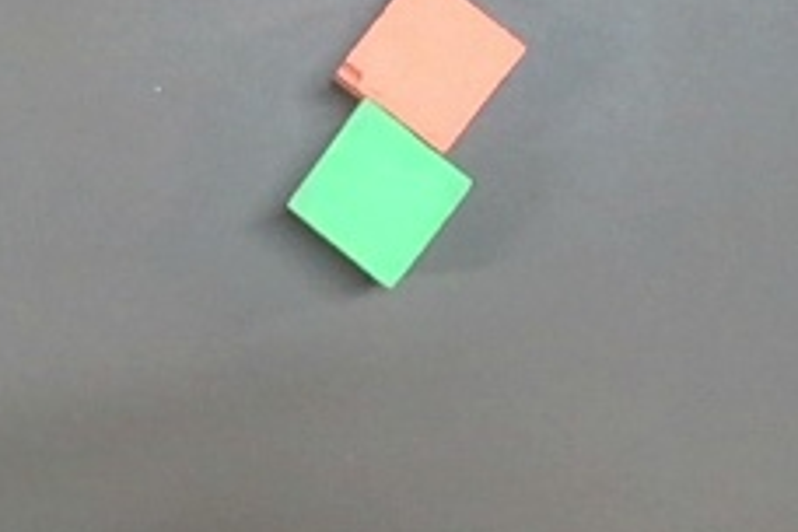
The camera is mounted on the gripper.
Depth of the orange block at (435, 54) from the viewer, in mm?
582 millimeters

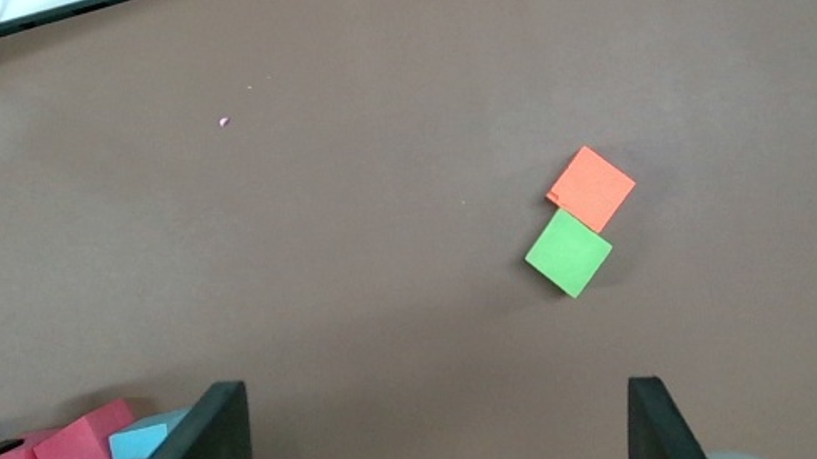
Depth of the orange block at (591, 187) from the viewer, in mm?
594 millimeters

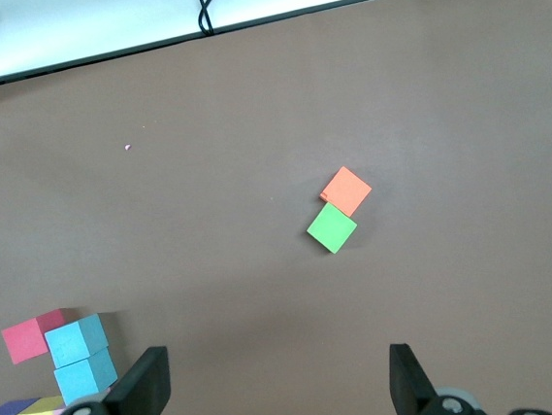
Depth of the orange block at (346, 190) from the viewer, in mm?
598 millimeters

